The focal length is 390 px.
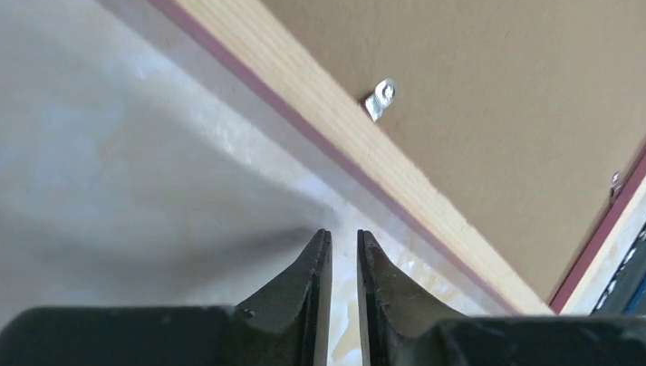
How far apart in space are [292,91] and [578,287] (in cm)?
25.9

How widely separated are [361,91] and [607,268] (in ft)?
0.988

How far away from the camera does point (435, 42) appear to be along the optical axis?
0.157m

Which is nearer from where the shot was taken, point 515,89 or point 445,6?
point 445,6

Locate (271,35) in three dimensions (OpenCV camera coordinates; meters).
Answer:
(-0.015, -0.042, 0.113)

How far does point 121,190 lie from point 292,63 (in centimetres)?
6.2

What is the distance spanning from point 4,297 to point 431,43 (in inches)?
6.47

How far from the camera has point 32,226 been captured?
0.109 m

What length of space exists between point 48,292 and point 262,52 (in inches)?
3.62

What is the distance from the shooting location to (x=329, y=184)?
0.498ft

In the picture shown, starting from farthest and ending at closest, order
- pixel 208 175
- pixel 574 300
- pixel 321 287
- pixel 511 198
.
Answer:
pixel 574 300
pixel 511 198
pixel 208 175
pixel 321 287

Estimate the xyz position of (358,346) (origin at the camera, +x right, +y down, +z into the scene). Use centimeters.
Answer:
(1.7, 7.9, 18.5)

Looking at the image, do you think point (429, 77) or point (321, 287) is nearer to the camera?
point (321, 287)

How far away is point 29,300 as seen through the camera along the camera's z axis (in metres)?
0.113

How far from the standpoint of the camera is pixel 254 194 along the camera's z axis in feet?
0.451

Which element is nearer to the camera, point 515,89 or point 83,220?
point 83,220

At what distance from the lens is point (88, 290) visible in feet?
0.394

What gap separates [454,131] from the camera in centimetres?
17.6

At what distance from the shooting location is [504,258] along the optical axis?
222 mm

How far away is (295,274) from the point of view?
0.101 meters

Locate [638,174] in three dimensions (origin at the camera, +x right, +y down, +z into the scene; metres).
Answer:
(0.226, -0.006, 0.265)

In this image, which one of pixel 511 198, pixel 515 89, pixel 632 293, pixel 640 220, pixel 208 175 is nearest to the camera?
pixel 208 175

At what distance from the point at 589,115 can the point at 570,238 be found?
84 millimetres
